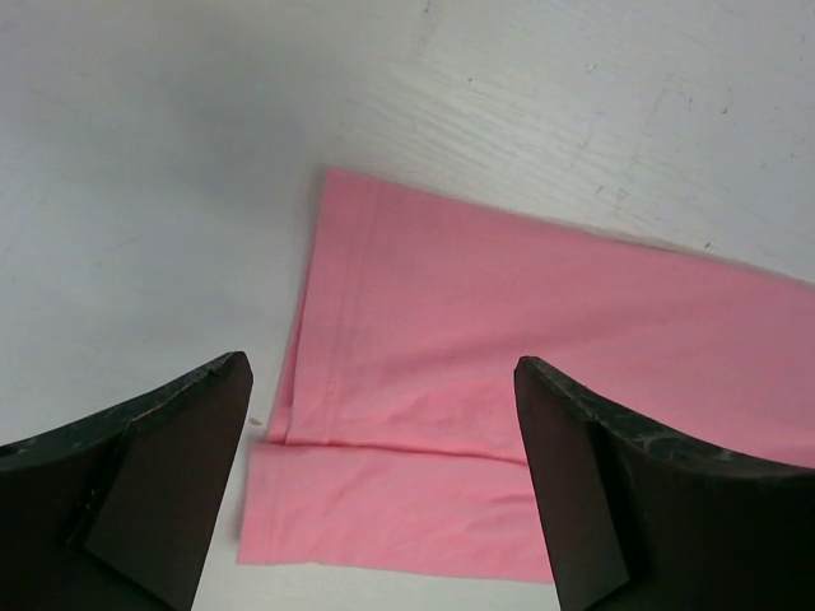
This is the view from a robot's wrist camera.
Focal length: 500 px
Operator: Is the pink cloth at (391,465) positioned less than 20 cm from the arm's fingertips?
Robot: yes
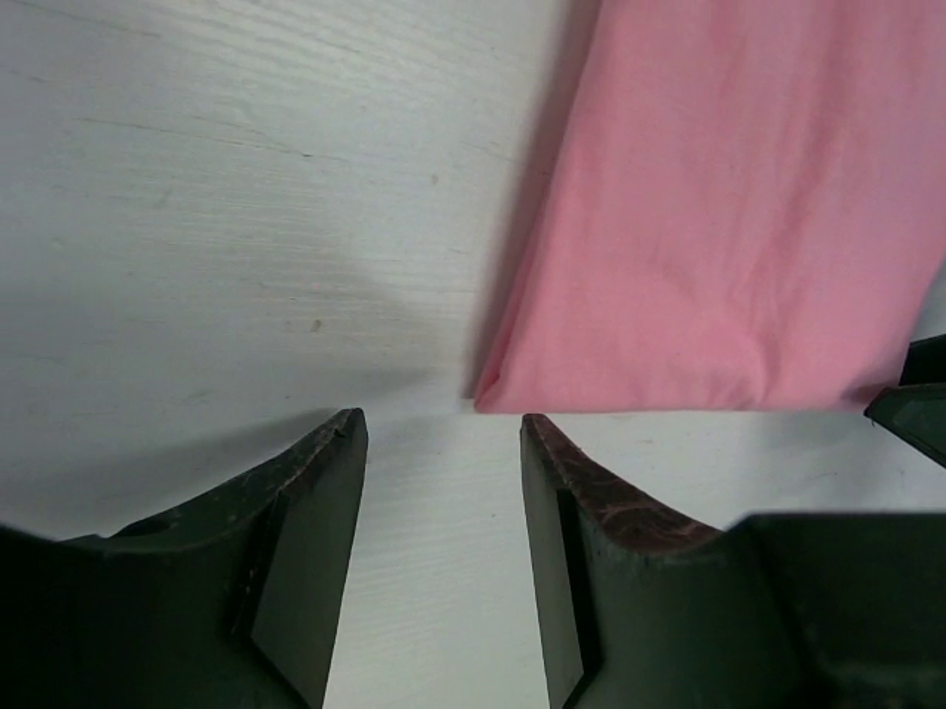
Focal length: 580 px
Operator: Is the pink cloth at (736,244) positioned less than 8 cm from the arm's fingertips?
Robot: no
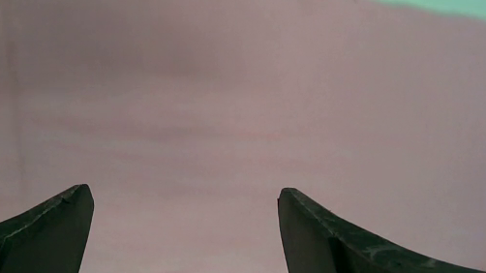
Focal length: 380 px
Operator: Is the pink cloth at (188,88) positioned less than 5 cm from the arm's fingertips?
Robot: no
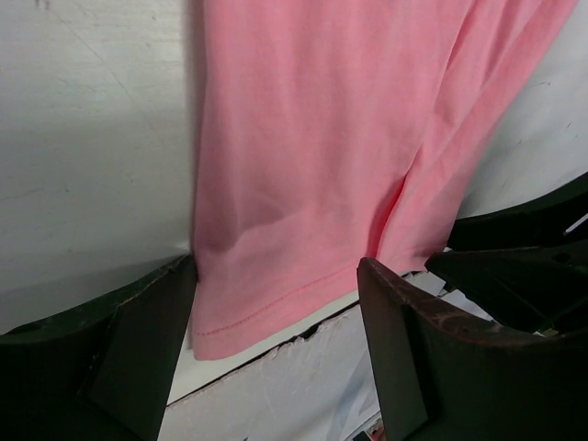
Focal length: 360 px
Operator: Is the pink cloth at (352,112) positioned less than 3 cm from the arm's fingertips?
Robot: no
